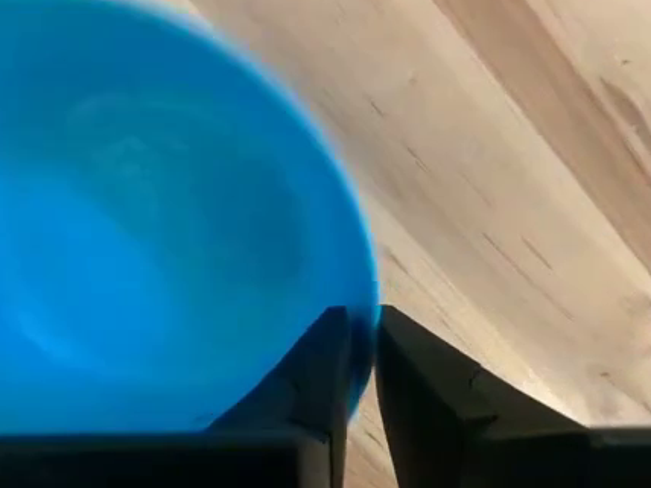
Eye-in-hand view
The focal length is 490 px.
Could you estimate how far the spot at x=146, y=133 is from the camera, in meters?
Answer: Roughly 0.121 m.
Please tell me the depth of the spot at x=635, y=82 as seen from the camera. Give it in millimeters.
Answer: About 133 mm.
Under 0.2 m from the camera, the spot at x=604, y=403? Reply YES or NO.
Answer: YES
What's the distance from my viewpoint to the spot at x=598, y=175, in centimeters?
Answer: 14.0 cm from the camera.
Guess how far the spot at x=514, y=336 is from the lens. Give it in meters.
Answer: 0.156 m, roughly.
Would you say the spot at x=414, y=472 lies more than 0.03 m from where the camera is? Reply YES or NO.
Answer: YES
